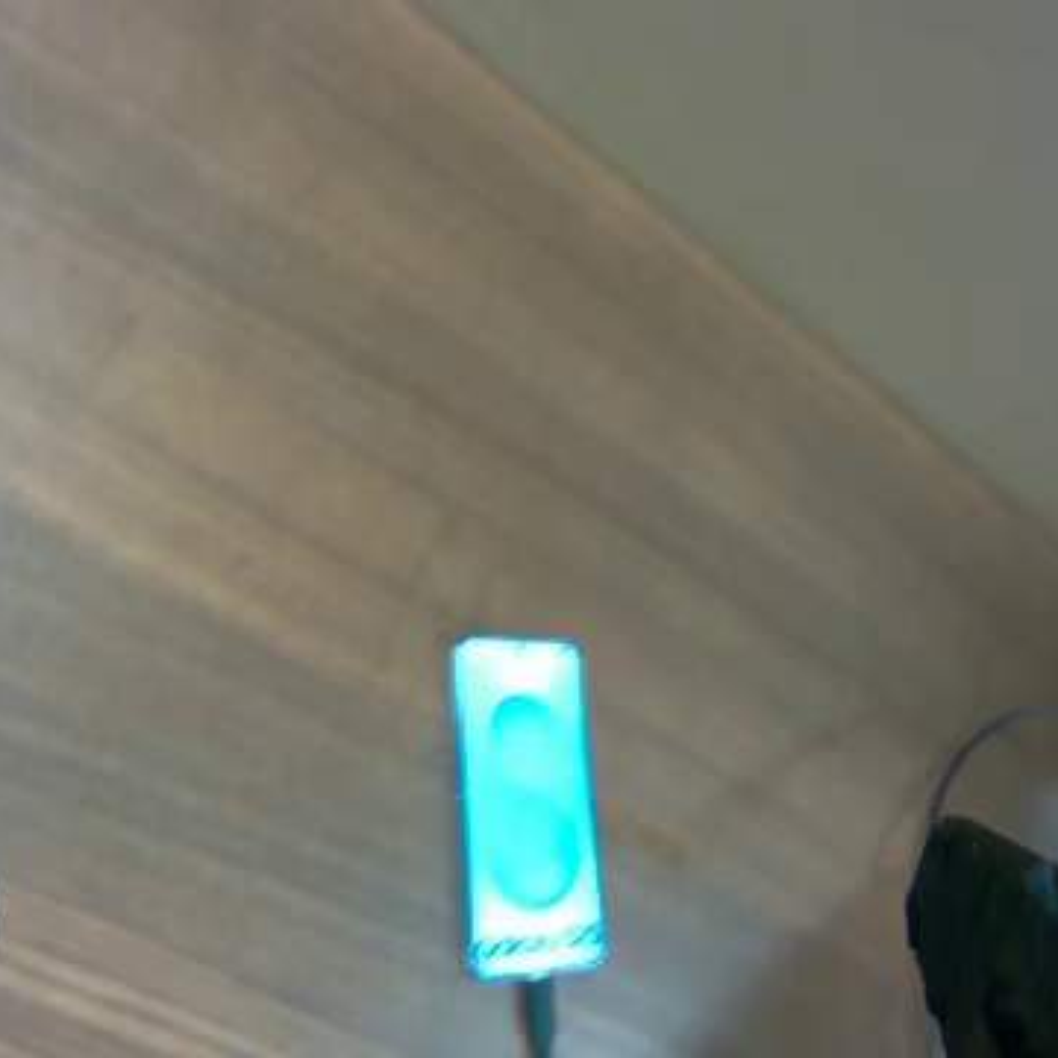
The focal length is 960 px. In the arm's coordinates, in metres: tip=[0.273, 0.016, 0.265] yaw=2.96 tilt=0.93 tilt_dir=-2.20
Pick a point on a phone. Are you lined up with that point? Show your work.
Phone: pixel (518, 677)
Where the gripper would land if lowered straight down: (43, 872)
Offset right in the picture ~ 0.191 m
Offset up in the picture ~ 0.086 m
Picture right, in the arm's axes = (cos(yaw), sin(yaw)) = (cos(2.96), sin(2.96)) = (-0.984, 0.181)
Picture up, in the arm's axes = (-sin(yaw), cos(yaw)) = (-0.181, -0.984)
Move = offset right * picture right + offset up * picture up = 0.191 * (-0.984, 0.181) + 0.086 * (-0.181, -0.984) = (-0.204, -0.050) m
Target = tip + move = (0.273, 0.016) + (-0.204, -0.050) = (0.069, -0.034) m
Length of the move = sqrt((-0.204)**2 + (-0.050)**2) = 0.210 m
Lined up (within 0.02 m)? 0.210 >= 0.02, so no
